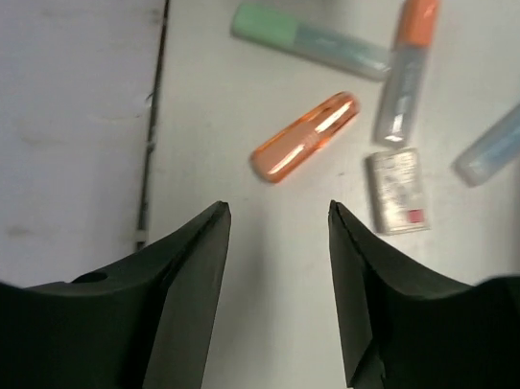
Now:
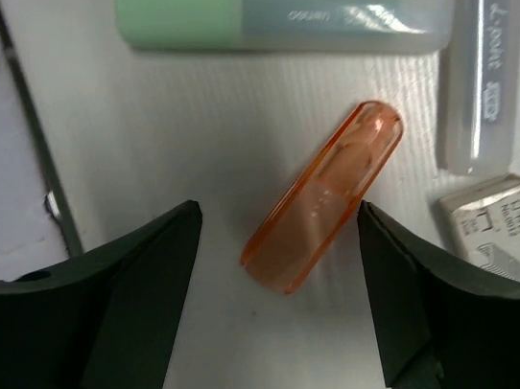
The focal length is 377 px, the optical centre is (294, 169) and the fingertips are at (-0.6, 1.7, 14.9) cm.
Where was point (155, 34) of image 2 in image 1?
[251, 30]
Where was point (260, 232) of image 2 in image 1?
[268, 142]
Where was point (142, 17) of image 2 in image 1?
[248, 21]
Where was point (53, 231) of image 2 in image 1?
[146, 114]
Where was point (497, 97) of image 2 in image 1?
[407, 105]
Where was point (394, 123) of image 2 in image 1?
[355, 105]
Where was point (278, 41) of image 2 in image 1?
[309, 51]
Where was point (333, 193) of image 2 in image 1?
[314, 131]
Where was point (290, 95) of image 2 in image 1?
[306, 78]
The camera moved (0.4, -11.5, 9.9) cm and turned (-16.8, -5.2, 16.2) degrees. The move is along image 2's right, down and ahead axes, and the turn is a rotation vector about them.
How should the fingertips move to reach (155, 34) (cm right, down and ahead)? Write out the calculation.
Match in image 1: (251, 30)
Lens distortion: small
With the camera's turn undone = (251, 30) rotated by (16.8, 5.2, -16.2) degrees = (221, -94)
Disparity in y = -94 - 34 = -128 px
Pixels from centre = -94 - 169 = -263 px
Depth = (focal length * move down - pixels from centre * move ahead) / disparity = (377 * (-11.5) - (-263) * 9.9) / (-128) = (-4335.5 - (-2603.7)) / (-128) = -1731.8 / (-128) = 13.5 cm
Right of the camera = (x - centre x) * depth / focal length = (155 - 294) * 13.5 / 377 = -5.0 cm
Down from the camera = (y - centre y) * depth / focal length = (34 - 169) * 13.5 / 377 = -4.8 cm
From the fingertips = (right, down, depth) - fingertips = (-5.0, -4.8, 13.5) - (-0.6, 1.7, 14.9) = (-4.4, -6.5, -1.4) cm
Between the fingers? no
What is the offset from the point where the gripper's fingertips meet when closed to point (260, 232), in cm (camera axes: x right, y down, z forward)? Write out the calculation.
Match in image 1: (268, 142)
Lens distortion: small
With the camera's turn undone = (268, 142) rotated by (16.8, 5.2, -16.2) degrees = (278, 31)
Disparity in y = 31 - 232 = -201 px
Pixels from centre = 31 - 169 = -138 px
Depth = (focal length * move down - pixels from centre * move ahead) / disparity = (377 * (-11.5) - (-138) * 9.9) / (-201) = (-4335.5 - (-1366.2)) / (-201) = -2969.3 / (-201) = 14.8 cm
Right of the camera = (x - centre x) * depth / focal length = (260 - 294) * 14.8 / 377 = -1.3 cm
Down from the camera = (y - centre y) * depth / focal length = (232 - 169) * 14.8 / 377 = 2.5 cm
From the fingertips = (right, down, depth) - fingertips = (-1.3, 2.5, 14.8) - (-0.6, 1.7, 14.9) = (-0.7, 0.8, -0.1) cm
Between the fingers? yes
